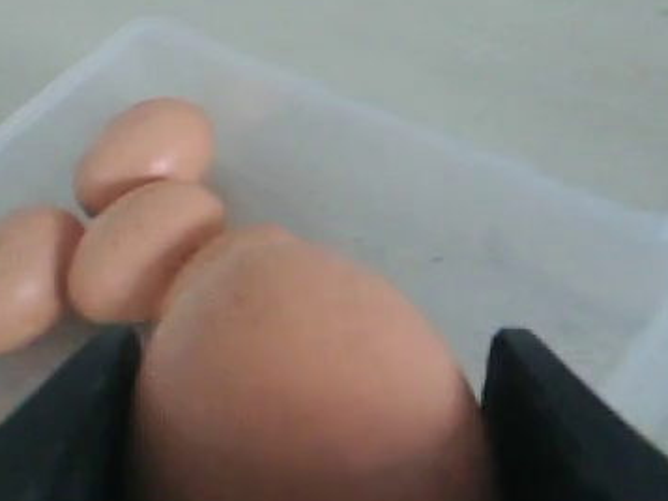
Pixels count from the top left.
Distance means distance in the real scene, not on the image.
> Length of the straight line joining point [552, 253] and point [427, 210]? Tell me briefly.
About 0.05 m.
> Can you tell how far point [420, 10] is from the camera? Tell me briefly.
0.42 m.
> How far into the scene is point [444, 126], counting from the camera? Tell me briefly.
I'd estimate 0.38 m.
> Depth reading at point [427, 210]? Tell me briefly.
Point [427, 210] sits about 0.32 m away.
